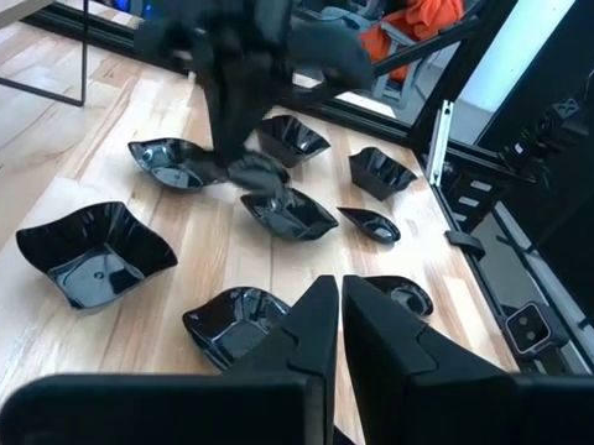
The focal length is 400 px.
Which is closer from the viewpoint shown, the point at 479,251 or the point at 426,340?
the point at 426,340

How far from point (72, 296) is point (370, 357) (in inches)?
11.59

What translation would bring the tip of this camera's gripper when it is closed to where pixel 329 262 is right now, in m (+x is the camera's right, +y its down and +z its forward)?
(0.024, 0.024, 0.330)

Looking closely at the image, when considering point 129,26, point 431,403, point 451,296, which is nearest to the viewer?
point 431,403

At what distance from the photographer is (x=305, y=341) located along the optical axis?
0.068m

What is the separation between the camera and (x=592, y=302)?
1.983 m

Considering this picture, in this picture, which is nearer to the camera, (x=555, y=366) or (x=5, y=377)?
(x=5, y=377)

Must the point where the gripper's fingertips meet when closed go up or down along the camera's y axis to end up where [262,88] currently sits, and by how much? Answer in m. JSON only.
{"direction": "up", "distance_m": 0.116}

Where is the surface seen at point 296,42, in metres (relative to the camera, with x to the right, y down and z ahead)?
(0.000, -0.113, 0.253)

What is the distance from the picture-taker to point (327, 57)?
24.3 cm

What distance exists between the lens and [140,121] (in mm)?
517

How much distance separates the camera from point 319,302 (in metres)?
0.086

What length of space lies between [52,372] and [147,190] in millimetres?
209

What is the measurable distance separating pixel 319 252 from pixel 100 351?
23.8 centimetres

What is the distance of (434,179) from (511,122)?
256.6cm

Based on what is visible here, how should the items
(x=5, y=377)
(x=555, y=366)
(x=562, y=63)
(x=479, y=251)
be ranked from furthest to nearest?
(x=562, y=63), (x=479, y=251), (x=555, y=366), (x=5, y=377)

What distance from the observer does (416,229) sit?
1.823ft

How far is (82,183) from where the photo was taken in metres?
0.400

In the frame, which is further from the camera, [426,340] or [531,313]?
[531,313]

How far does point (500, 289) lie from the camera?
203.2 cm

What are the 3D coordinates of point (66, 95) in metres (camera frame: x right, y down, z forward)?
(-0.286, -0.157, 0.499)

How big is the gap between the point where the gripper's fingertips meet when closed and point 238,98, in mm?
222

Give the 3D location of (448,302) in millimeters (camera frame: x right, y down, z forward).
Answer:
(176, 93, 460)

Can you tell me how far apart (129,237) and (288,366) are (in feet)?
1.039

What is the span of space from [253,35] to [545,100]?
287.1 centimetres

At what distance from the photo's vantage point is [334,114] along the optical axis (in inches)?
28.05

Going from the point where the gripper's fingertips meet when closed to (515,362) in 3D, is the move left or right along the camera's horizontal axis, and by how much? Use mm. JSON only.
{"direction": "right", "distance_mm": 222}
